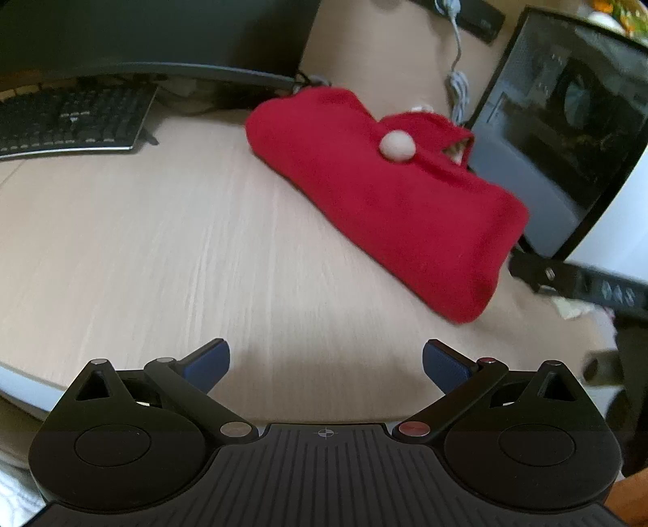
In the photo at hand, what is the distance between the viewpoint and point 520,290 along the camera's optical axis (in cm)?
33.4

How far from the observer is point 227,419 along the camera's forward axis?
0.209ft

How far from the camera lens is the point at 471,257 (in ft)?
0.772

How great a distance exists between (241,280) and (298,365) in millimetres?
76

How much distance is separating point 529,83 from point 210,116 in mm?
521

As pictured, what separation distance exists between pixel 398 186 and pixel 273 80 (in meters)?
0.205

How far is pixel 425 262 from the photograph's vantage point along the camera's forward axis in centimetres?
24.5

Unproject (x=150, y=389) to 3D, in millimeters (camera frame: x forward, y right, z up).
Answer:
(78, -55, -38)

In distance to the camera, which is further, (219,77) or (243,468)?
(219,77)

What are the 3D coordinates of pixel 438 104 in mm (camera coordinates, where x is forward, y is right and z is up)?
(557, 253, 362)

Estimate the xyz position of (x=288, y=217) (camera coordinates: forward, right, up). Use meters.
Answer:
(0.284, -0.033, 0.049)

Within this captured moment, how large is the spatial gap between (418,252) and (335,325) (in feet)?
0.317

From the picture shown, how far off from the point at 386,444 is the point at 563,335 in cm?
40.4

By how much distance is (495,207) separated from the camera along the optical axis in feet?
0.865

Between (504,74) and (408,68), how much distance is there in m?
0.198

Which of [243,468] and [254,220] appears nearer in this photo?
[243,468]

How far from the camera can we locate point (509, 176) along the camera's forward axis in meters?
0.398

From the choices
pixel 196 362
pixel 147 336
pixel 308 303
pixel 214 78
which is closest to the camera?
pixel 196 362

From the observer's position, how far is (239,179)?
0.304 metres

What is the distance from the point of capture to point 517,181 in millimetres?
382

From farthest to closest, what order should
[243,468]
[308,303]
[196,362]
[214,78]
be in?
[214,78] → [308,303] → [196,362] → [243,468]

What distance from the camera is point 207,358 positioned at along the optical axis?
0.346 feet

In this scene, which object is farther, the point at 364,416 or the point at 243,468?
the point at 364,416
